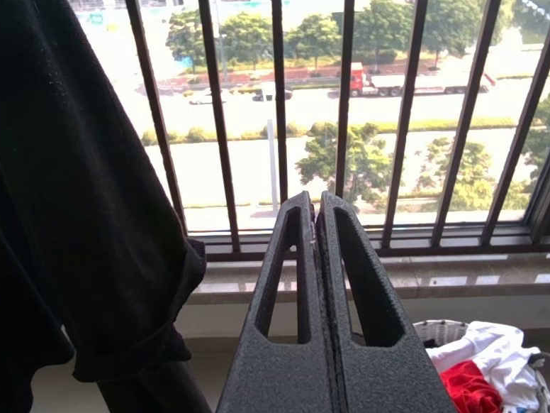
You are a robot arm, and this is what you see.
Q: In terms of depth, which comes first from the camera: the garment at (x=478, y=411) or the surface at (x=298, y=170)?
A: the garment at (x=478, y=411)
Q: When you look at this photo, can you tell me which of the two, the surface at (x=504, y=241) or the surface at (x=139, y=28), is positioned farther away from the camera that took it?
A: the surface at (x=504, y=241)
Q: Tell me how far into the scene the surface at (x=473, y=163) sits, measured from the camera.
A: 106.0 cm
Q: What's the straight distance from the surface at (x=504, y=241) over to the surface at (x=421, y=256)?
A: 21.0 cm
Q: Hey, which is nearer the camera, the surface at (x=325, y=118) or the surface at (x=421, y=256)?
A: the surface at (x=325, y=118)
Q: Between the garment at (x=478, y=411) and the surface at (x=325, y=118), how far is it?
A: 61.6 cm
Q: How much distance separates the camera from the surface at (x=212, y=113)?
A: 95.7 cm
